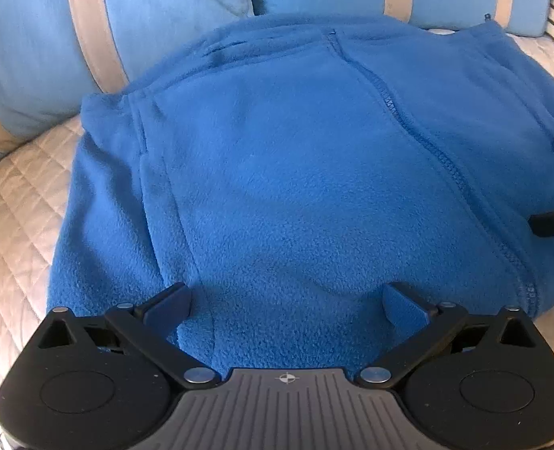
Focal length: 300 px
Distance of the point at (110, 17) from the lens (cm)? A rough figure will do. Approx. 22cm
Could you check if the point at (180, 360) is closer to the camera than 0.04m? No
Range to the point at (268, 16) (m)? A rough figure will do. Approx. 0.27m
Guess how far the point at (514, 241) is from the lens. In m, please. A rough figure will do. Approx. 0.13m
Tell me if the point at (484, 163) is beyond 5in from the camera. Yes
